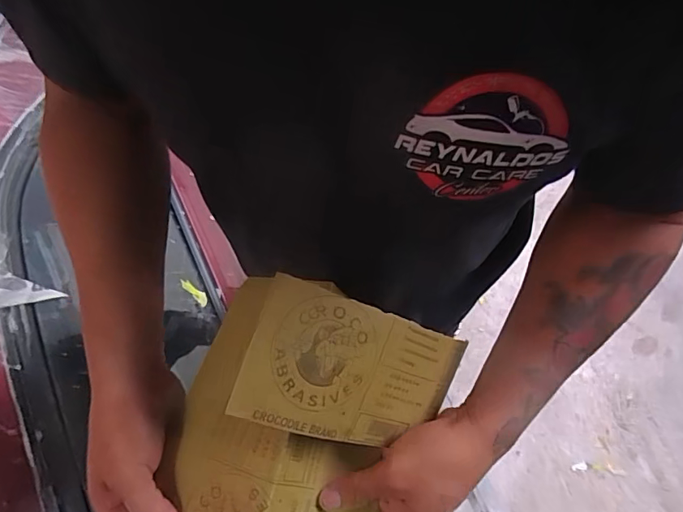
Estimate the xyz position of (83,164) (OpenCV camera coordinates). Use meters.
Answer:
(-0.200, -0.071, 0.372)

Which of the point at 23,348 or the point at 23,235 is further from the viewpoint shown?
the point at 23,235

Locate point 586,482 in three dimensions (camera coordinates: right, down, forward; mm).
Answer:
(997, 922, 1950)

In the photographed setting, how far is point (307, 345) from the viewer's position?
12.16 inches

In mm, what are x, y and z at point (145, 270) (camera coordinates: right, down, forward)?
(-158, 12, 387)

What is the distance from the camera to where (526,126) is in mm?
211

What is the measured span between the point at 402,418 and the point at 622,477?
6.990ft

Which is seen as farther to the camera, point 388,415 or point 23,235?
point 23,235

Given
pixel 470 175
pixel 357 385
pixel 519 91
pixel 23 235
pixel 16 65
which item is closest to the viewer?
pixel 519 91

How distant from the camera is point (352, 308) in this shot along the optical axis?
0.320m

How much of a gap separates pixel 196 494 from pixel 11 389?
0.391 meters

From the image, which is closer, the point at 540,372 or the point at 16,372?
the point at 540,372

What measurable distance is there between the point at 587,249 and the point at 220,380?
0.940ft

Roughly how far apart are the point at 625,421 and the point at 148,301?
7.326 feet

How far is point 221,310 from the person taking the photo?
3.405 ft

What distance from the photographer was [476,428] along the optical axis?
328mm

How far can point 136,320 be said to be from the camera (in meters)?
0.362

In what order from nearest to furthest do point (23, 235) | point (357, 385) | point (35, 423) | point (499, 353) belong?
point (357, 385), point (499, 353), point (35, 423), point (23, 235)

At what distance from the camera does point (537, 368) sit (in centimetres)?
33.6

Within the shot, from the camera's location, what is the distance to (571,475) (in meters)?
1.958

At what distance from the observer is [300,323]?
309mm

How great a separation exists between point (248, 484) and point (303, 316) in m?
0.118

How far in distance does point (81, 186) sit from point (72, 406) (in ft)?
1.353
